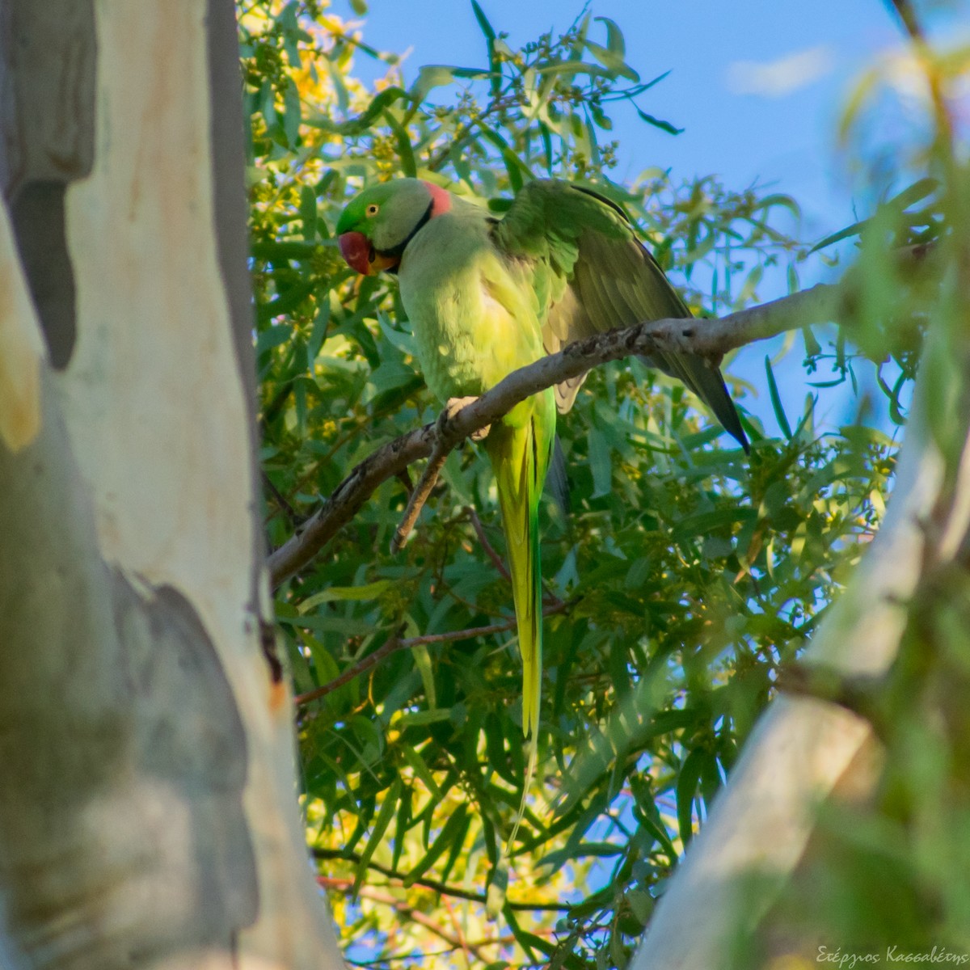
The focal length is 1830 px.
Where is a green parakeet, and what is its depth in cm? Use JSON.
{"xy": [511, 326], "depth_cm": 145.9}
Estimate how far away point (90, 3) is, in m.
0.852
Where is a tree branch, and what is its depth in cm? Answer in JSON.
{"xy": [540, 380], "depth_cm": 109.3}
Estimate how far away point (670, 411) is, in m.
1.521
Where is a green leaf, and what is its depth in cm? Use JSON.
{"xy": [378, 830], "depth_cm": 123.8}
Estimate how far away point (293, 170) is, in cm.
144.9
